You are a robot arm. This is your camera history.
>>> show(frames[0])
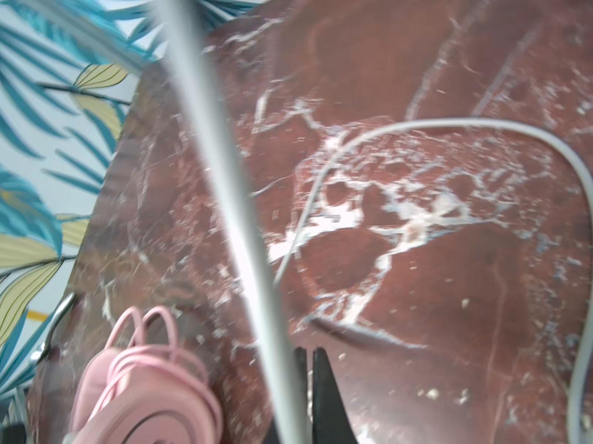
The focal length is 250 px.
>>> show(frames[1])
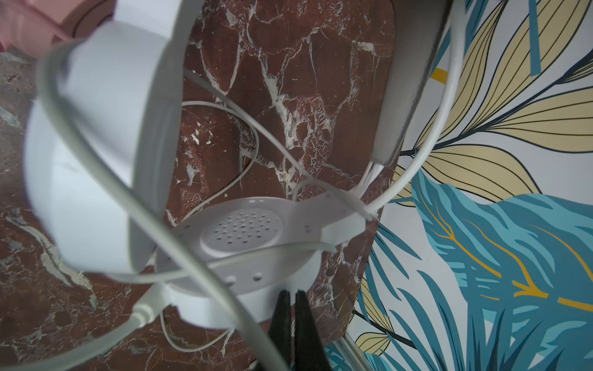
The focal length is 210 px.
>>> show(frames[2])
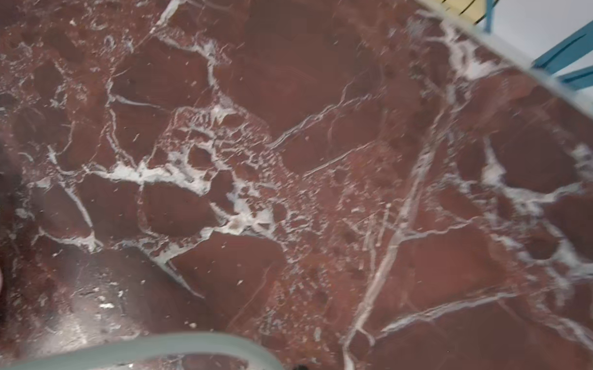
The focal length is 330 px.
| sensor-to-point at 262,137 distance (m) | 0.31 |
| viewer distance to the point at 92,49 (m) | 0.33 |
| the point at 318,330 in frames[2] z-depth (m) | 0.27 |
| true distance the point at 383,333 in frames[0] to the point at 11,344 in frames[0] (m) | 0.78 |
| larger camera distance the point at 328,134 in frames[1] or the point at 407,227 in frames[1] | point at 407,227 in frames[1] |
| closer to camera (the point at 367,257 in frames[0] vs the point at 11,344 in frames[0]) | point at 367,257 in frames[0] |
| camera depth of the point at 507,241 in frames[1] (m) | 0.33 |
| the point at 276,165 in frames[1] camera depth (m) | 0.31 |
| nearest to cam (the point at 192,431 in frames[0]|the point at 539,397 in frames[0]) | point at 539,397 in frames[0] |
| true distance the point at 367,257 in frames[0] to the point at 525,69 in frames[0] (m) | 0.15 |
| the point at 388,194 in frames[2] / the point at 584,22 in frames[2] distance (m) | 0.21 |
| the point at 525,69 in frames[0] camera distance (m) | 0.14 |
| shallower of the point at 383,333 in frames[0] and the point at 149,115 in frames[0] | point at 383,333 in frames[0] |
